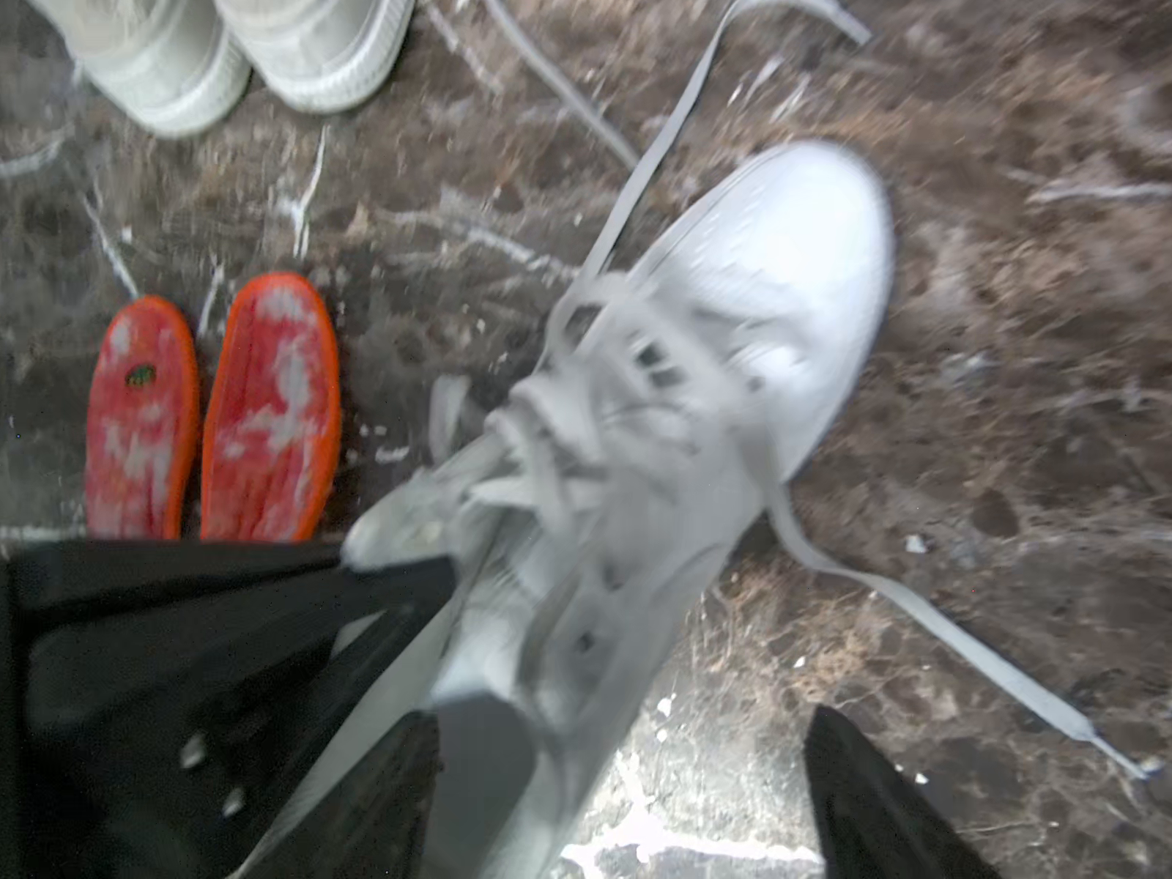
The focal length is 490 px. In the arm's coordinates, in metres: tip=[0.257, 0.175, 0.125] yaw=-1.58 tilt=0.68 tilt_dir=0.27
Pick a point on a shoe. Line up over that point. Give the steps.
Shoe: pixel (153, 50)
Going straight down, the gripper lands at: (679, 637)
Offset right in the picture ~ -0.258 m
Offset up in the picture ~ 0.268 m
Picture right, in the arm's axes = (cos(yaw), sin(yaw)) = (cos(-1.58), sin(-1.58)) = (-0.009, -1.000)
Picture up, in the arm's axes = (-sin(yaw), cos(yaw)) = (1.000, -0.009)
Move = offset right * picture right + offset up * picture up = -0.258 * (-0.009, -1.000) + 0.268 * (1.000, -0.009) = (0.270, 0.256) m
New position = tip + move = (0.257, 0.175) + (0.270, 0.256) = (0.527, 0.431) m
Distance to move = sqrt(0.270**2 + 0.256**2) = 0.372 m
Lined up before moving (within 0.02 m)? 0.372 >= 0.02, so no
